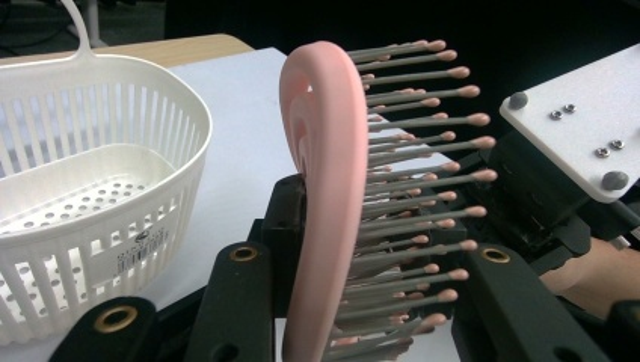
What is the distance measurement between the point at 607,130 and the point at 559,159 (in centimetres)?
2.2

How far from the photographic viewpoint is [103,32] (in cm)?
168.7

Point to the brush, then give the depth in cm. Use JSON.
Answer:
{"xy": [325, 187], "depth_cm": 5.4}

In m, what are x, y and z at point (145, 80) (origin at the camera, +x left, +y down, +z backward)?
(0.121, -0.070, -0.226)

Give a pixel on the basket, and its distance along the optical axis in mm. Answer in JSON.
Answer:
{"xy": [91, 136], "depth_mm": 231}

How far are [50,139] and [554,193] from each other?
0.28 m

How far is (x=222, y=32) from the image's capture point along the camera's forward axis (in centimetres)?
150.0

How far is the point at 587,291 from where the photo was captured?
235mm

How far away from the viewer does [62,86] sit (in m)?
0.20

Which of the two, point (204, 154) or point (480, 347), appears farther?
point (204, 154)

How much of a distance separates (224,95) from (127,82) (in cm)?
20.0

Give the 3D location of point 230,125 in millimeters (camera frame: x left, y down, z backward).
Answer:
(104, -64, -379)

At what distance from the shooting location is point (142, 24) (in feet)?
6.20

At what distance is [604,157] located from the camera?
115 millimetres

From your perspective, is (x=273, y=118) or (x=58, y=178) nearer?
(x=58, y=178)

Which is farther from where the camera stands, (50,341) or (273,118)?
(273,118)

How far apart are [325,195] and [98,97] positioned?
0.753ft

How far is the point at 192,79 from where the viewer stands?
0.42m

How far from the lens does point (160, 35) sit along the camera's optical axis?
1.88 meters
